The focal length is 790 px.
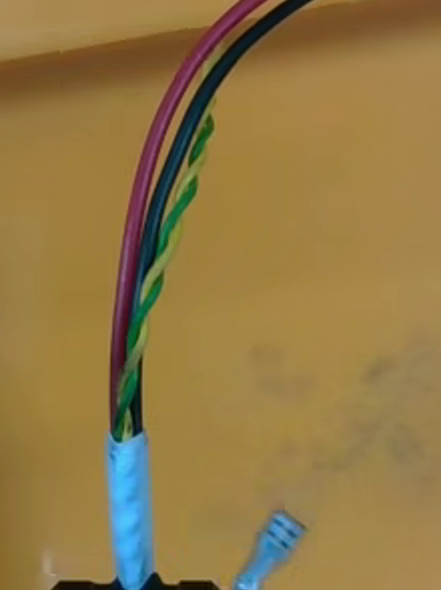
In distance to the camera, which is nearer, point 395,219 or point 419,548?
point 395,219

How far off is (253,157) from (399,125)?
0.043m

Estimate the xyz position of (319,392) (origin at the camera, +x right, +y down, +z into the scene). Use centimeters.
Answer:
(3.1, 3.0, 26.1)

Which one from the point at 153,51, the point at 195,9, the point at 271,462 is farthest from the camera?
the point at 271,462

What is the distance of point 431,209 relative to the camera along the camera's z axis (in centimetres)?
24.0

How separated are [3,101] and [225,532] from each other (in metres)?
0.161

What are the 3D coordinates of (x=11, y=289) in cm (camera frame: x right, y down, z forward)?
(-6.6, -0.2, 24.6)

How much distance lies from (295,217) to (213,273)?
0.030 metres

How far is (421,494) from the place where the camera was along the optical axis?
0.275 m

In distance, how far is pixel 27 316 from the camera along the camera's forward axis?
250mm

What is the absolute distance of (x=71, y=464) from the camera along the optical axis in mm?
269

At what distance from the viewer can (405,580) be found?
287mm

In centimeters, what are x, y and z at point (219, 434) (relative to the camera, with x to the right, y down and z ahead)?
(-0.1, 4.5, 26.6)

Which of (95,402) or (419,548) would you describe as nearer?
(95,402)

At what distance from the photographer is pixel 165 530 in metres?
0.279

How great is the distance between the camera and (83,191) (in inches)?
9.28

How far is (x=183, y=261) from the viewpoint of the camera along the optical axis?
0.802 feet

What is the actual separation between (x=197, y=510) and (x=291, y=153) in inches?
4.92

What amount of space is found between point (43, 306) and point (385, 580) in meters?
0.151

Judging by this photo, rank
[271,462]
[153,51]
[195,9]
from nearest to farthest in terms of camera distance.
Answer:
[195,9]
[153,51]
[271,462]

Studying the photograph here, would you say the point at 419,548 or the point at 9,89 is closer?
the point at 9,89

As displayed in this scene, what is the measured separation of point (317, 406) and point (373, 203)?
68mm

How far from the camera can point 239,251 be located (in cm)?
24.4
